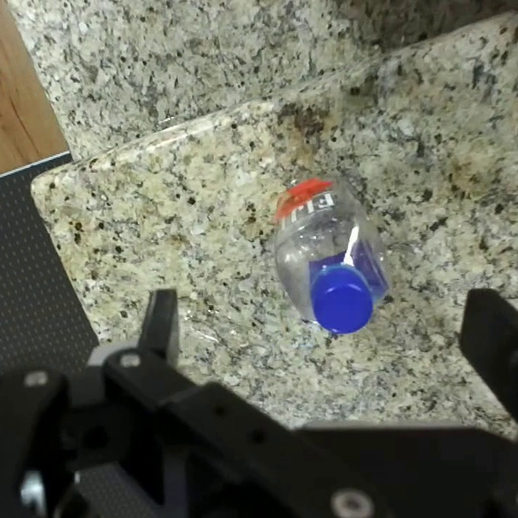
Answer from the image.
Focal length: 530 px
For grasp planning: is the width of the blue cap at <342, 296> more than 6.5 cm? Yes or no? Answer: no
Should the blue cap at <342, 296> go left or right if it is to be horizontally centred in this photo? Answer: left
